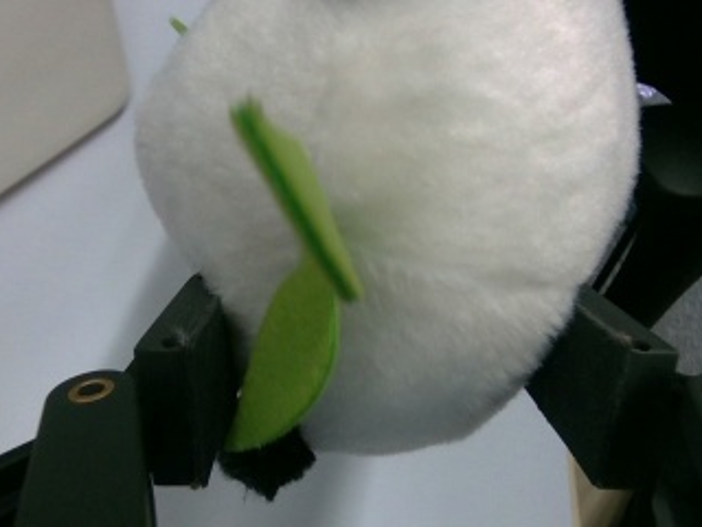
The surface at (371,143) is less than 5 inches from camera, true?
yes
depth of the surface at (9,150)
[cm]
Around 24.6 centimeters.
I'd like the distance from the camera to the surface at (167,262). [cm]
Roughly 25.4 centimeters from the viewpoint.
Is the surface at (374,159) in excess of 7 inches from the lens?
no
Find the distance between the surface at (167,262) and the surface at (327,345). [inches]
Close to 8.0 inches.
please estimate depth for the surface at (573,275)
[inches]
About 3.1 inches.
